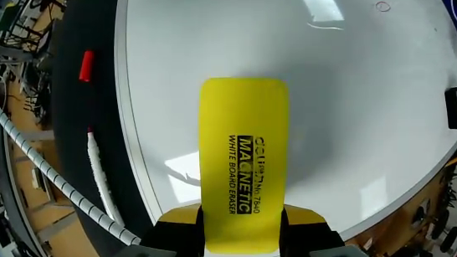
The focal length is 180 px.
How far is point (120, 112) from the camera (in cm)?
14.7
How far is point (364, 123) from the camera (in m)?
0.147
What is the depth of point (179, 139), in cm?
14.7
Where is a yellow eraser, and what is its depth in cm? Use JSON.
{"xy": [243, 111], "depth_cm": 8.5}
